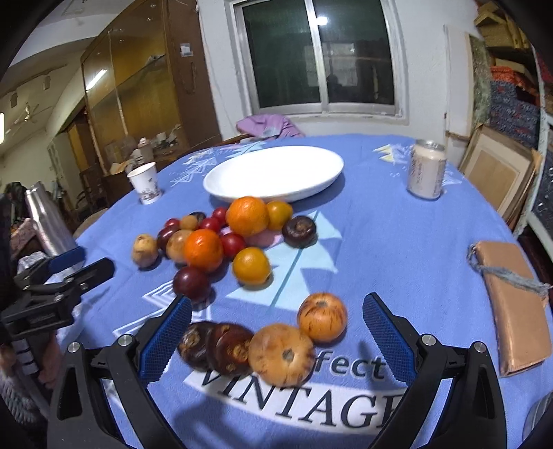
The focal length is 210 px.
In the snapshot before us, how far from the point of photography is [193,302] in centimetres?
18.3

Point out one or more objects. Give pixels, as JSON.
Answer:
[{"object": "tan pouch", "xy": [515, 304]}]

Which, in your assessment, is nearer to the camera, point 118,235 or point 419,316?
point 419,316

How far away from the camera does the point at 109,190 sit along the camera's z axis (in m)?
1.424

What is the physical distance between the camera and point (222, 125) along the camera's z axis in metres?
1.484

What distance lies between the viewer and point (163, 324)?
3.06 inches

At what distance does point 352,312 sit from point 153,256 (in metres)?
0.245

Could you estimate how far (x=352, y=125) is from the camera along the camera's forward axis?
1.256 metres

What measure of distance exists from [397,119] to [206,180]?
1385mm

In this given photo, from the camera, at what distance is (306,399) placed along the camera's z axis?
114 mm

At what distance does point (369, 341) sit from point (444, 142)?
63.19 inches

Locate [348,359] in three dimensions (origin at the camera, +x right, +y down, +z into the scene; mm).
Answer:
(53, 93, 134)

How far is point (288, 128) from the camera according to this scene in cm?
111.0

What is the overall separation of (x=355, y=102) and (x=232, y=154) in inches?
46.10

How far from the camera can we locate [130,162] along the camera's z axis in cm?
126.1

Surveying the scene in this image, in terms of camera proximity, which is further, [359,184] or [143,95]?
[143,95]

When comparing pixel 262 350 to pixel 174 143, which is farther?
pixel 174 143

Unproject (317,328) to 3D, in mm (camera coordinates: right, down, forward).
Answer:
(27, 64, 135)
